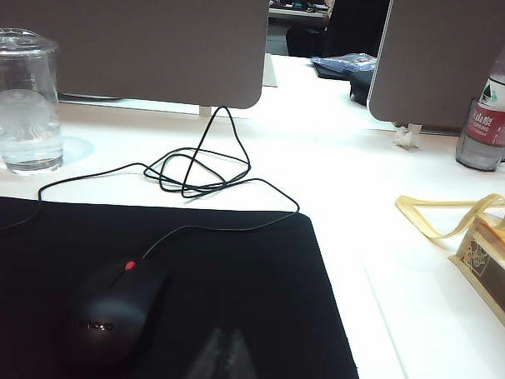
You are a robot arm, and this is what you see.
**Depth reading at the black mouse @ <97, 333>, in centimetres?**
24.2 centimeters

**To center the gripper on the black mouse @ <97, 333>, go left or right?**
left

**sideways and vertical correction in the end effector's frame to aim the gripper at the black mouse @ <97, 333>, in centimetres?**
9.9 centimeters to the left, 11.8 centimeters down

